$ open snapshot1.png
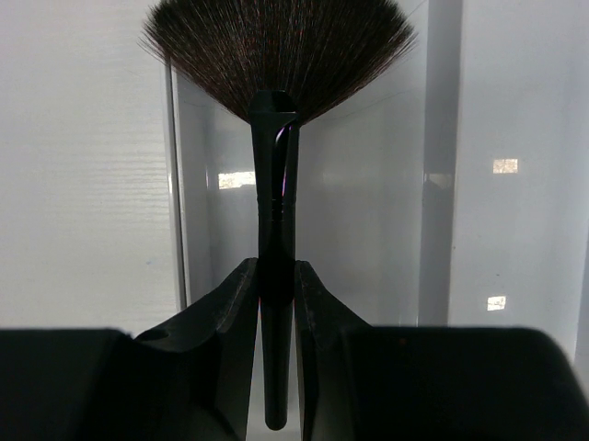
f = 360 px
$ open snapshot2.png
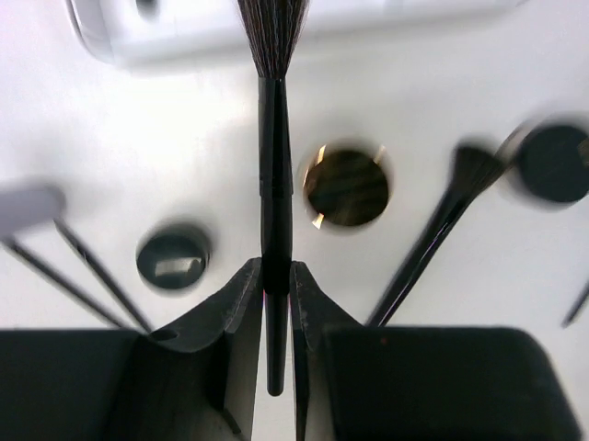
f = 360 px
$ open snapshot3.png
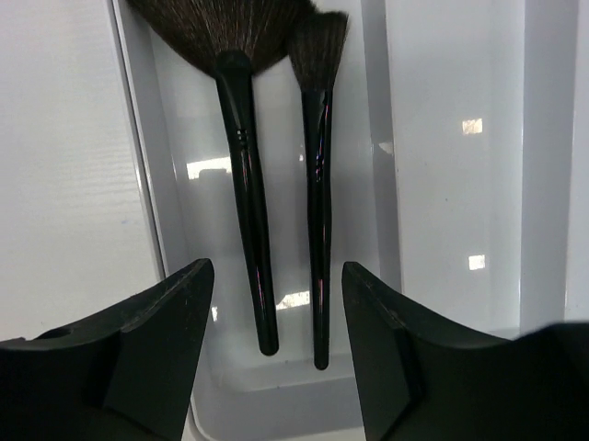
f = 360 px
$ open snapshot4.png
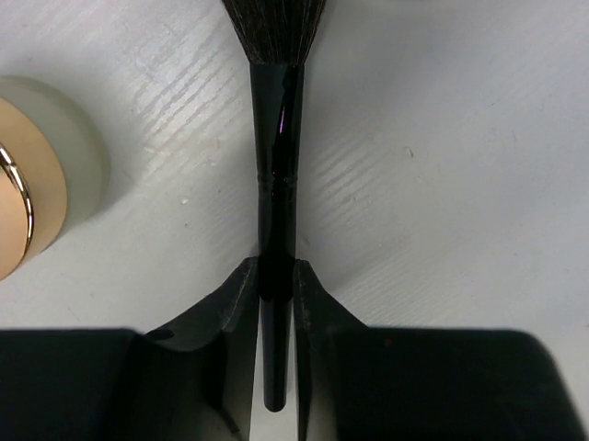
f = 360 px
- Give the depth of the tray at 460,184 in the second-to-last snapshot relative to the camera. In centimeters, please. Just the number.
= 18.3
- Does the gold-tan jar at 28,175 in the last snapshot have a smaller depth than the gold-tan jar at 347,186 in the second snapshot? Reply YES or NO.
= YES
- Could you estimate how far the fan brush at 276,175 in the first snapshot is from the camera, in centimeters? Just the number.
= 11.9
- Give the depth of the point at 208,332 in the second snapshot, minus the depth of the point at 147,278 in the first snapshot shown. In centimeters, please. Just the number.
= -9.6
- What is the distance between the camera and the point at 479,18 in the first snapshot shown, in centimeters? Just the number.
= 15.0
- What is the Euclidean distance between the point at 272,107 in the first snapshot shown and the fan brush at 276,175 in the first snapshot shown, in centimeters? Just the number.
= 2.2
